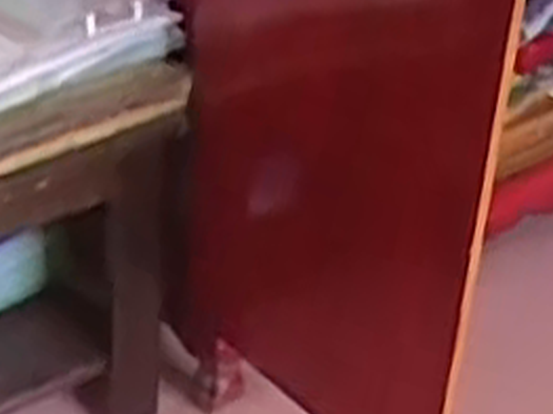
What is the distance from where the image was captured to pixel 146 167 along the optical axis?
148.8 cm

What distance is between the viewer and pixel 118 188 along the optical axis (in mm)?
1513

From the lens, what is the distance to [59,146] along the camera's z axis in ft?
4.56

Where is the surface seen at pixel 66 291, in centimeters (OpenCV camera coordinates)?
(-27.2, 10.9, 177.8)

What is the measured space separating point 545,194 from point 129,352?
2.329 feet

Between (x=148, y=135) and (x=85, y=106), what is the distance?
72 millimetres

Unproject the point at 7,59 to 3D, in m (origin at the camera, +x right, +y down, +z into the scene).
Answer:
(-0.272, -0.150, 1.391)

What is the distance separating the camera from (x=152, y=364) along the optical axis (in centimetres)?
170.4

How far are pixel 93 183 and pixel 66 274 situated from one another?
1.062 feet

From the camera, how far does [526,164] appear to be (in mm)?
2054

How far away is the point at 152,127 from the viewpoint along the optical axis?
4.682ft

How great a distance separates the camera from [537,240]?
1.98m

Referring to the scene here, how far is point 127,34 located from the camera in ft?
4.91

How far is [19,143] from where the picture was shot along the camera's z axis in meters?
1.39

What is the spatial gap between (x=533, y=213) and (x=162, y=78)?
752 mm

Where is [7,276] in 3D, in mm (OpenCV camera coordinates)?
(-336, 86, 1712)
